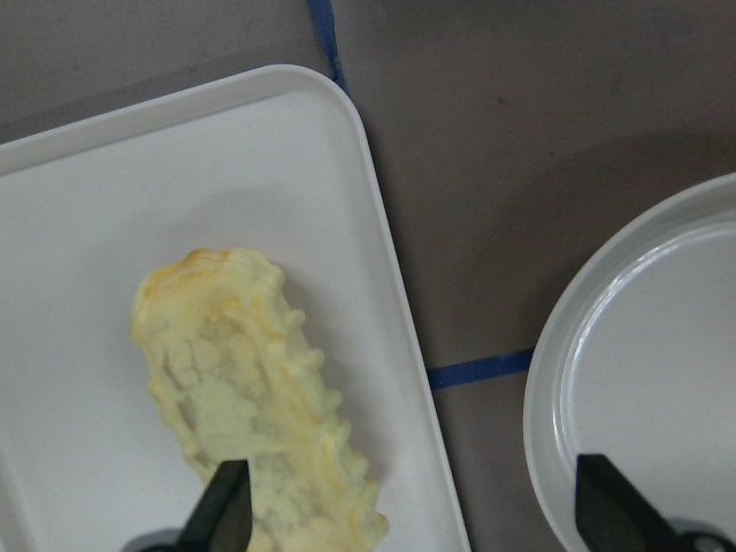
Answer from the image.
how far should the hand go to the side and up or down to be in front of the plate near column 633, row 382 The offset is 0.102 metres right and 0.003 metres up.
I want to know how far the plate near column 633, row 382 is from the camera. Depth: 0.232 metres.
